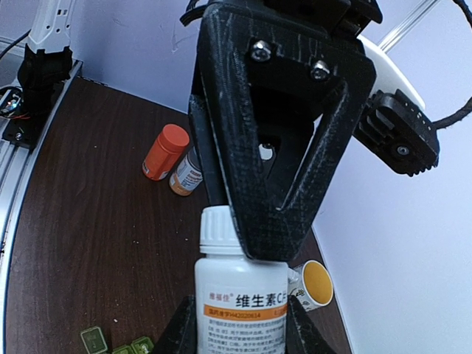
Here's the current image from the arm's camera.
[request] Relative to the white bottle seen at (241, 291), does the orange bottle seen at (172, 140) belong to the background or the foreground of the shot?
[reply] the background
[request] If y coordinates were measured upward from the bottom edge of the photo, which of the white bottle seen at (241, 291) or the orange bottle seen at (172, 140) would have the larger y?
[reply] the orange bottle
